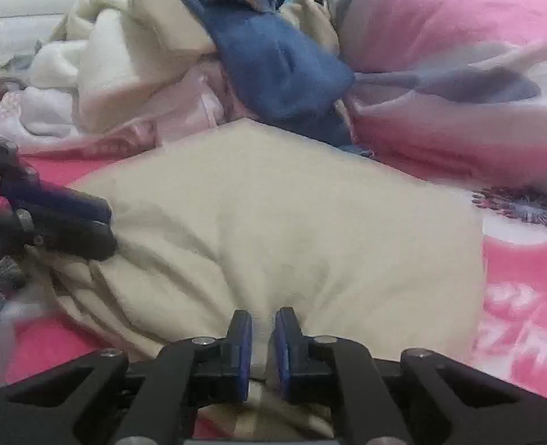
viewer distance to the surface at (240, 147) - 29.0 centimeters
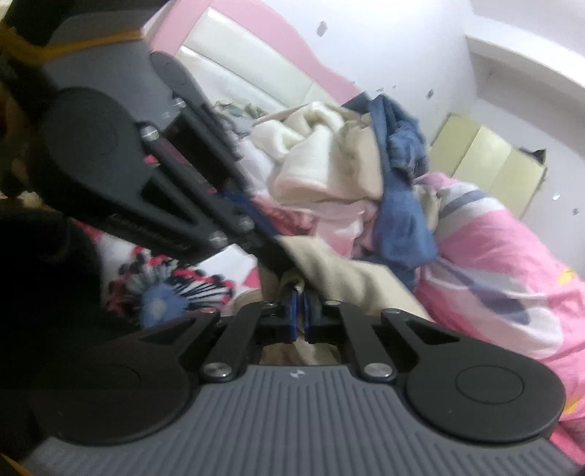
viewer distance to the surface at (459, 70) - 195.2 centimeters
